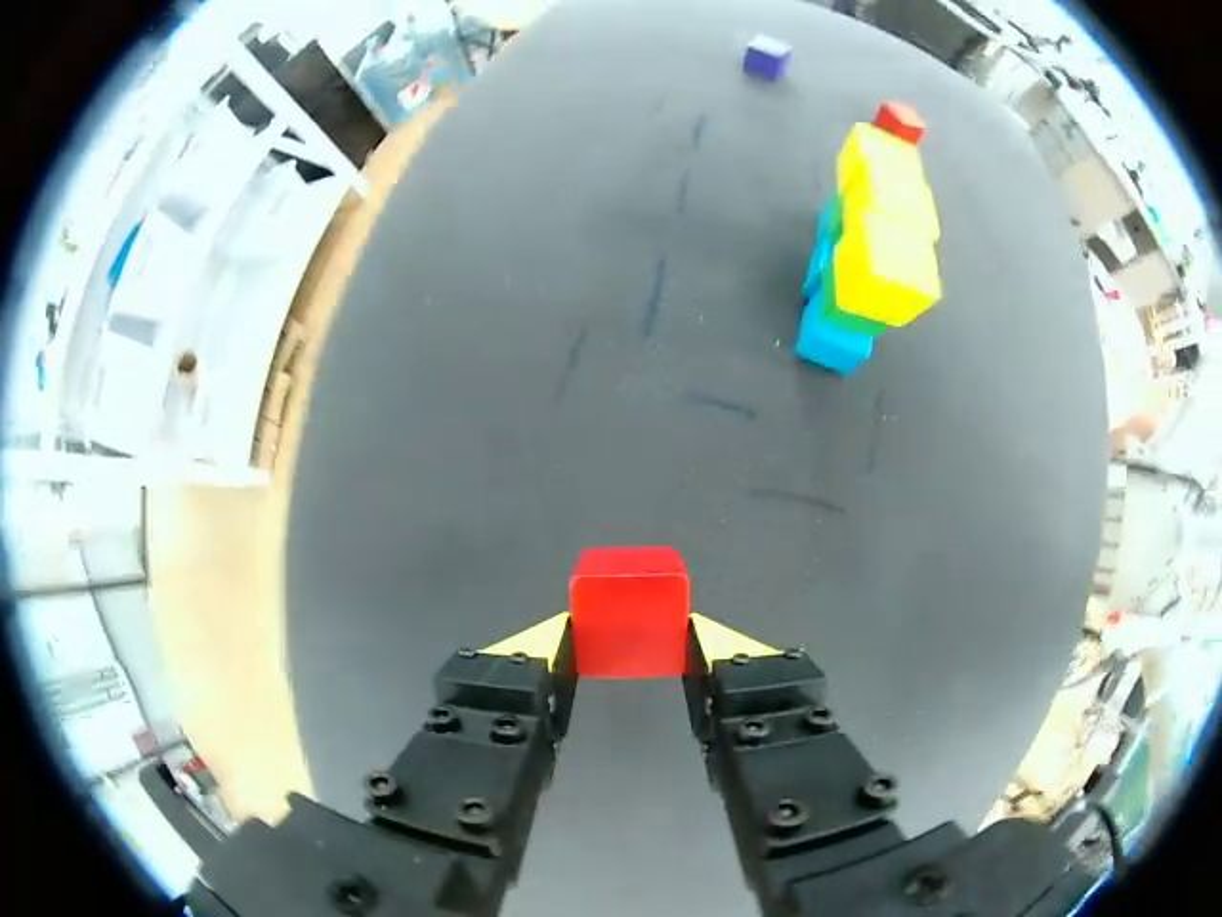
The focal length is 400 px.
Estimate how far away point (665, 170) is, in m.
0.200
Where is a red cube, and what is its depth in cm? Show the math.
Position in the image: (631, 593)
Edge pixels: (569, 612), (688, 612)
Apparent span = 688 - 569 = 119 px
Physical span ≈ 3.1 cm
Depth = focal length * physical span / apparent span = 400 * 3.1 / 119 = 10.4 cm
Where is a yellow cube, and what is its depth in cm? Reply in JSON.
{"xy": [884, 266], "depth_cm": 10.1}
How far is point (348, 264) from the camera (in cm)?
99.2
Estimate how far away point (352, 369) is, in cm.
20.6
